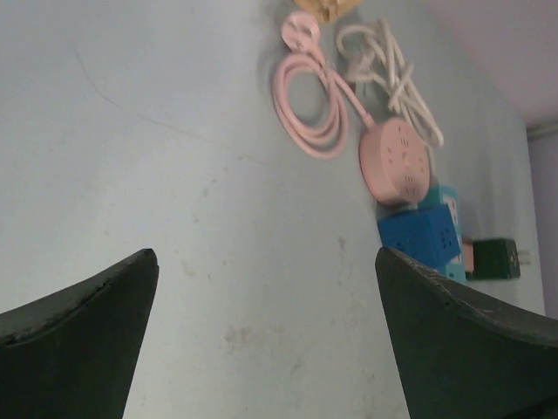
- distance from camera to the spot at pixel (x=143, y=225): 24.8 centimeters
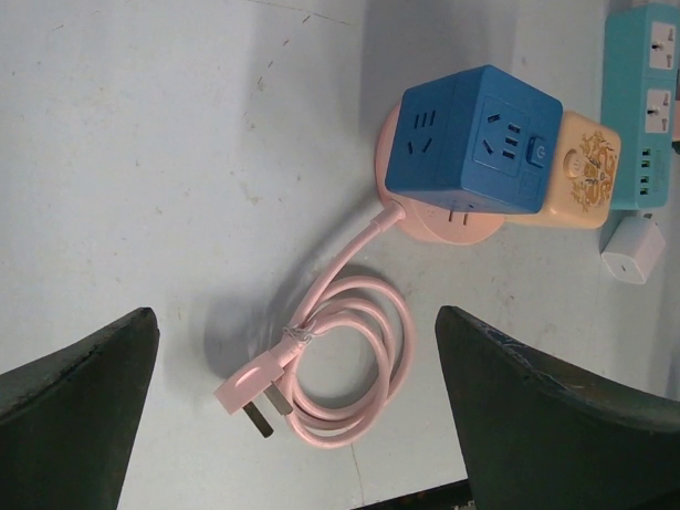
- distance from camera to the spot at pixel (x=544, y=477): 8.5 centimeters
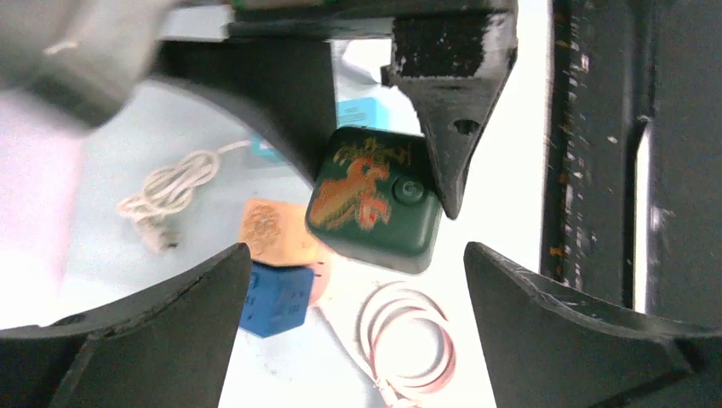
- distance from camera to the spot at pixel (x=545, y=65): 33.5 centimeters
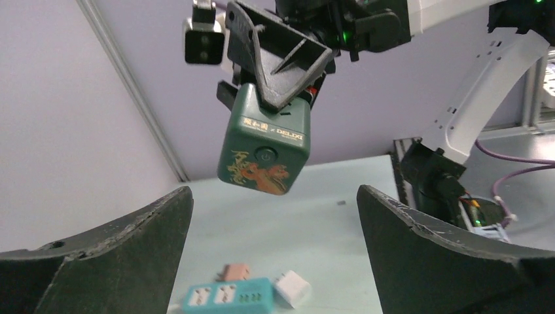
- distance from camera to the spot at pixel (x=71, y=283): 6.2 centimeters
